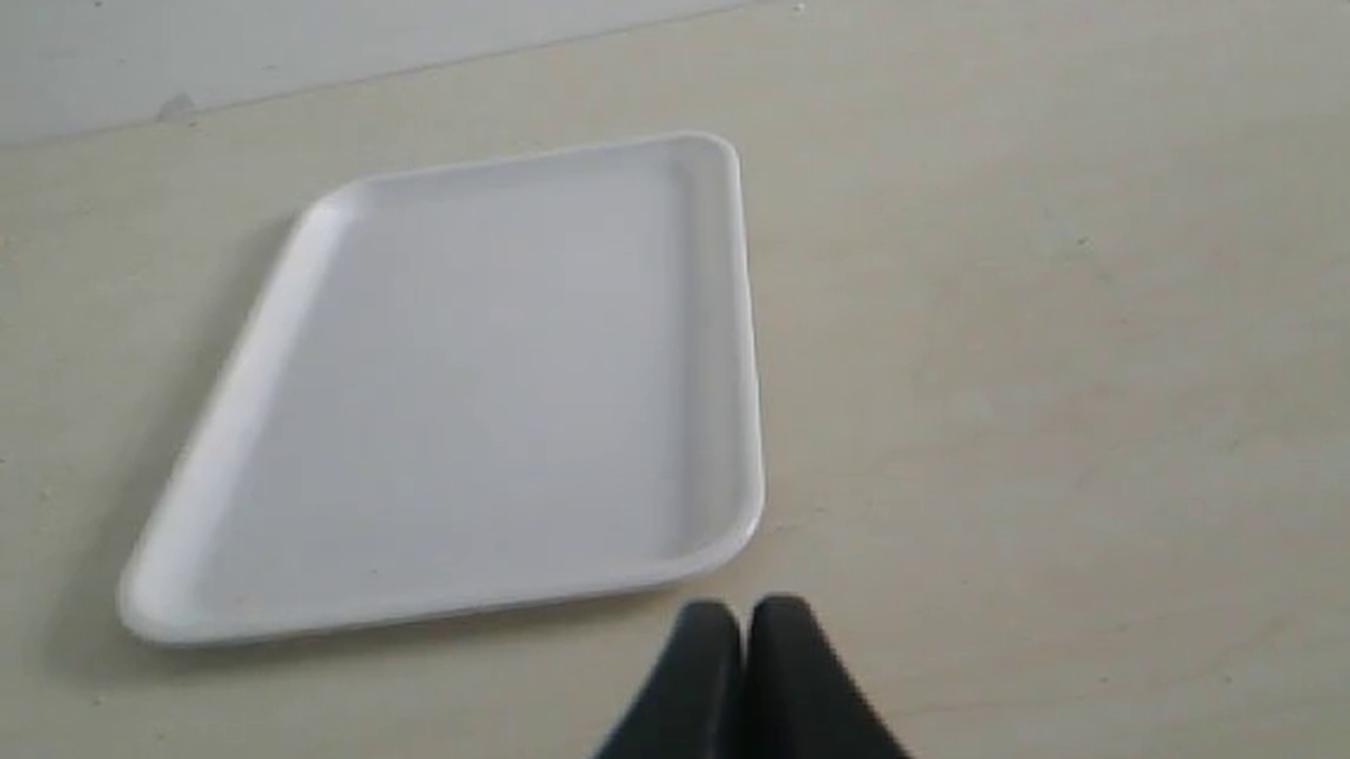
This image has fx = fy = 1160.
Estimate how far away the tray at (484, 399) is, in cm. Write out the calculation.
True size ≈ 19.4 cm
Edge pixels: (201, 422), (752, 350)
Size in pixels = √((752 - 201)² + (422 - 350)²) = 556 px
Distance from the camera = focal length · true size / size in pixels = 1160 · 19.4 / 556 = 40.5 cm
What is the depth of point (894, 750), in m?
0.090
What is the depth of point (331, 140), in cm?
58.4
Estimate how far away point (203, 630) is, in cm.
33.3
